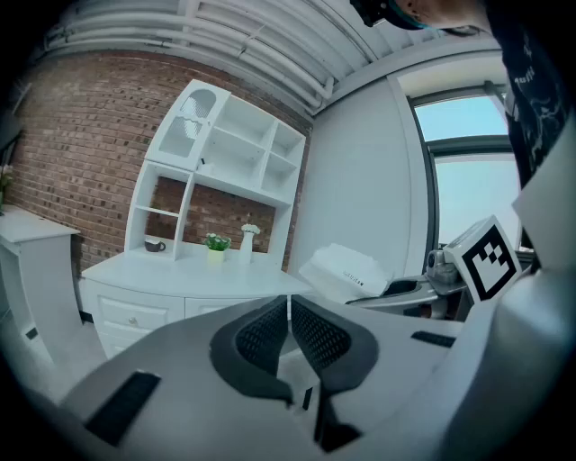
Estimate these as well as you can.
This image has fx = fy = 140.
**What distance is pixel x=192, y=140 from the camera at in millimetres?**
Around 592 millimeters.

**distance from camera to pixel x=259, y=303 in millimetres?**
Estimated at 91 millimeters.

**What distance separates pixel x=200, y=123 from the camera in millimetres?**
Pixel x=200, y=123 sits about 595 millimeters away.

